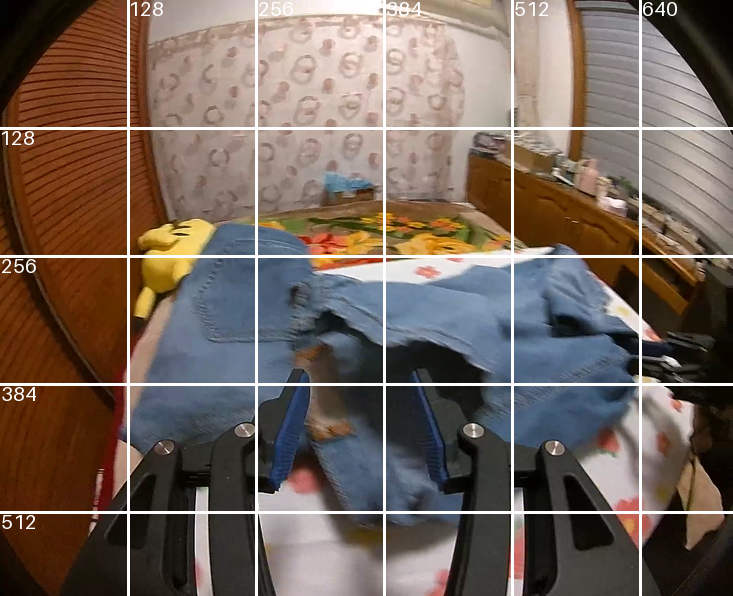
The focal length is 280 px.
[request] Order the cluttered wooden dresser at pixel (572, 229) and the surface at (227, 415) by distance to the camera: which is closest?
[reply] It's the surface at (227, 415).
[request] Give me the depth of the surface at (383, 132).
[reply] 173.8cm, roughly.
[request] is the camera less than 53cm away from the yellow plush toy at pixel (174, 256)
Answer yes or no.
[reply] no
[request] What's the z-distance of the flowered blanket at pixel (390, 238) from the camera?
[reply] Close to 108.1cm.
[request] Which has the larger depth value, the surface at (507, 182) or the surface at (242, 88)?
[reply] The farther one is the surface at (507, 182).
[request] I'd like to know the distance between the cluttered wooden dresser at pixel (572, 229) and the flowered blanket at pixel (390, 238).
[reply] I get 110.1cm.
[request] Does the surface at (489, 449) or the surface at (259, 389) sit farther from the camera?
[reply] I think the surface at (259, 389).
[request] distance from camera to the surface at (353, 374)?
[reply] I'd say 19.0cm.
